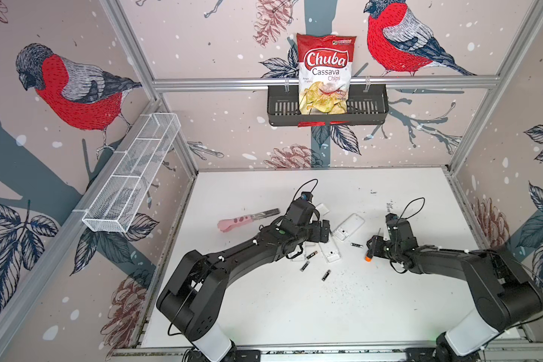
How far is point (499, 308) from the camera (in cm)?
45.5
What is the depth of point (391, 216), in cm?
89.1
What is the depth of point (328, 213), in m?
1.074
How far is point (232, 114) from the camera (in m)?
1.070
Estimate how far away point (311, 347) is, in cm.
78.2
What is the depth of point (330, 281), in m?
0.900
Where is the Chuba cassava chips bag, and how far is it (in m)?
(324, 81), 0.862 m
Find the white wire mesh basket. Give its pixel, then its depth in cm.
(131, 171), 80.0 cm
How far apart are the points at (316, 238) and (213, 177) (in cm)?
67.7
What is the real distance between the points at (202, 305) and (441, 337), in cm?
57.6
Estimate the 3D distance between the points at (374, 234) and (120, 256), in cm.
83.4
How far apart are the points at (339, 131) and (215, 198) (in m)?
0.591
